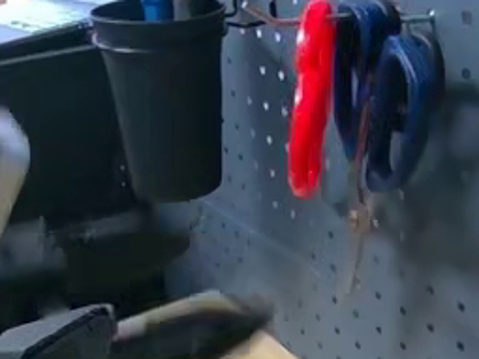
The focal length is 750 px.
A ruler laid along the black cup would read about 4 inches.
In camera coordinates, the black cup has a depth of 17 inches.
